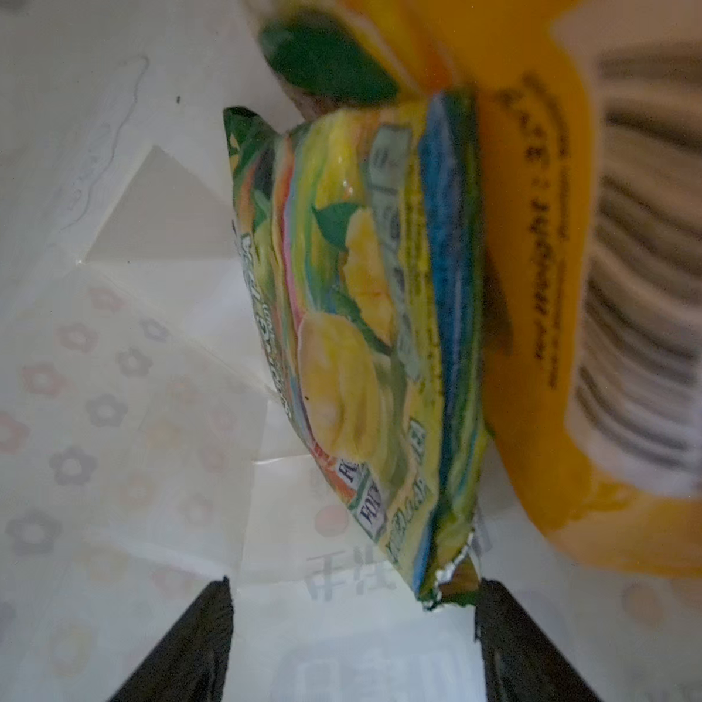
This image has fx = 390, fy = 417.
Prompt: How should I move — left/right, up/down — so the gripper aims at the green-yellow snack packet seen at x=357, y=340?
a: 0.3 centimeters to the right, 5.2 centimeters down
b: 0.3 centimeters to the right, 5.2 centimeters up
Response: b

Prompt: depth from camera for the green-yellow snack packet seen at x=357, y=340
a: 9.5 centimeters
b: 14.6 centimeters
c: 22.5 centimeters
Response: a

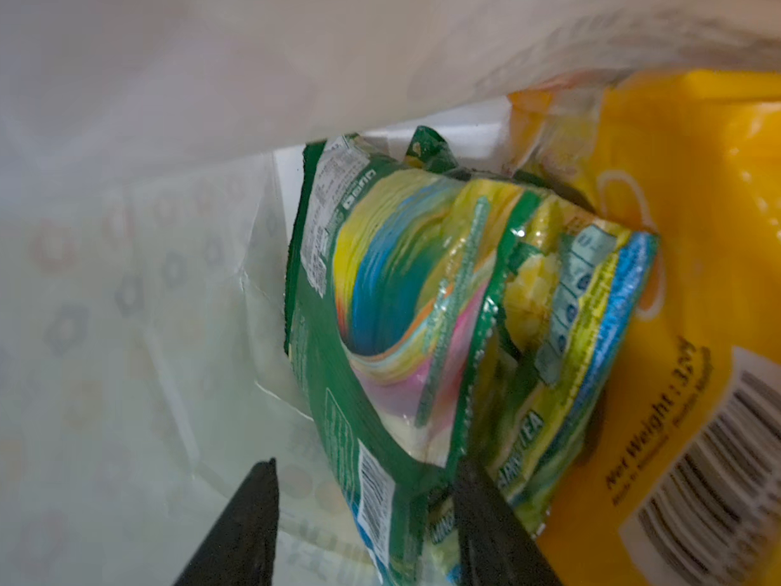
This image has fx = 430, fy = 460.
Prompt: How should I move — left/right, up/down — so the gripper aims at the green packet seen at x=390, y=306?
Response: 0.9 centimeters to the right, 1.9 centimeters up

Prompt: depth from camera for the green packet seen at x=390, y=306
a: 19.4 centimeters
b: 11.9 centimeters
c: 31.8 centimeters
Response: b

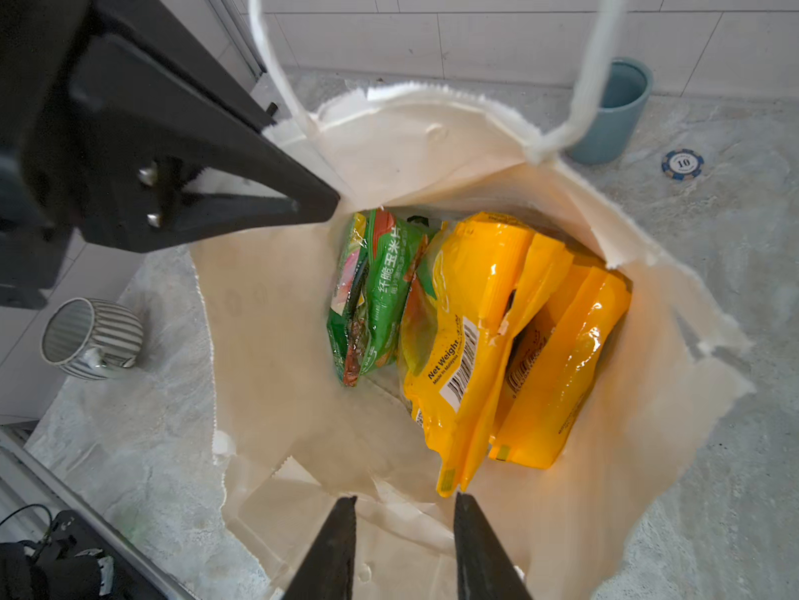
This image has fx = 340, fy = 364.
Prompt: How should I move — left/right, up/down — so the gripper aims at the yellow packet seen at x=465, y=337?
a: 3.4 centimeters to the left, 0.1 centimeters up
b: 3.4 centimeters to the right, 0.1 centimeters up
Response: b

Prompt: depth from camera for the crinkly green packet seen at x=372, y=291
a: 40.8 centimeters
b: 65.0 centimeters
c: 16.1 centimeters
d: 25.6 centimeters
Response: d

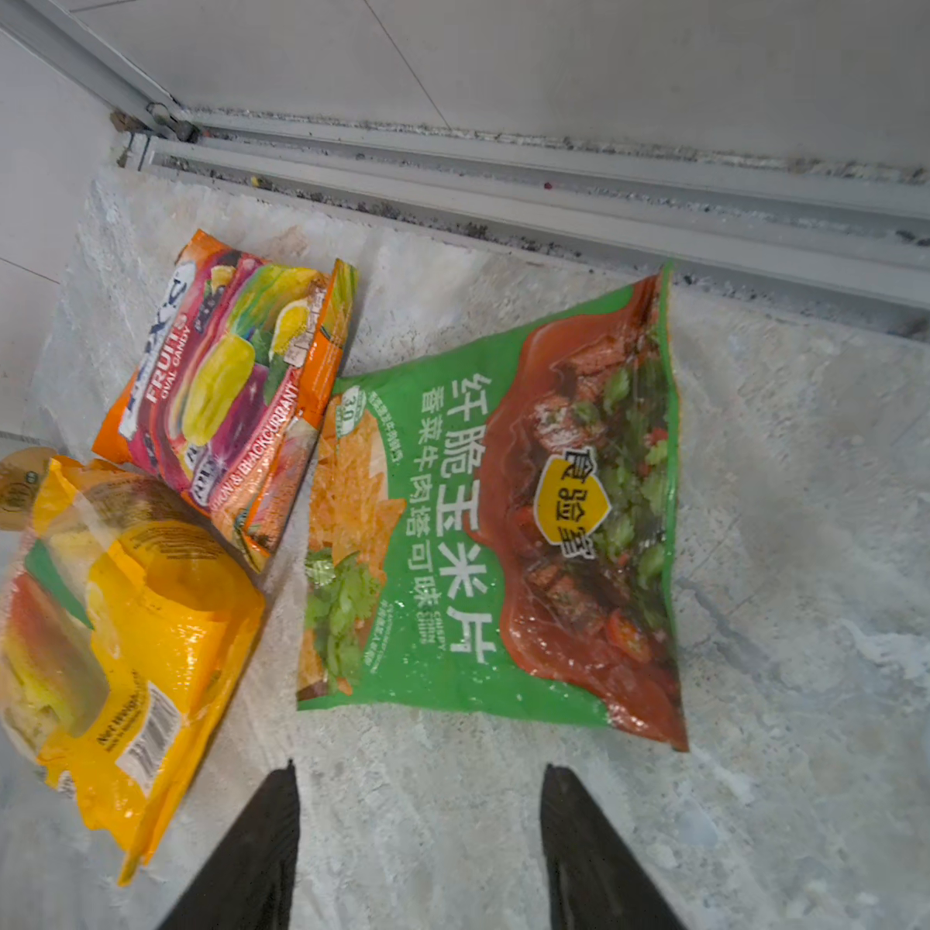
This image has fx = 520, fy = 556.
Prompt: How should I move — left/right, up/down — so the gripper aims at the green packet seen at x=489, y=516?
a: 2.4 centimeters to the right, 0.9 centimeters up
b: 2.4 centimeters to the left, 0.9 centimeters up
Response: a

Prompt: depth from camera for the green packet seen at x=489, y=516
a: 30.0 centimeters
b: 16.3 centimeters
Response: b

